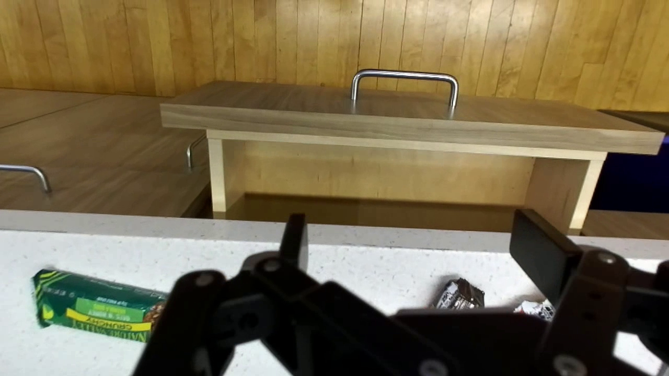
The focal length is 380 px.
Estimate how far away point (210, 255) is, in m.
0.315
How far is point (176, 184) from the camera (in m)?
0.465
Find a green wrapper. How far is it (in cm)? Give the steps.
Location: (99, 305)
Edge pixels: (91, 332), (100, 279)
Apparent span = √((100 − 91)² + (332 − 279)²) = 54 px
True span ≈ 4.3 cm
Distance = focal length × true span / apparent span = 380 × 4.3 / 54 = 30.3 cm
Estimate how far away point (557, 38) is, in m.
1.059
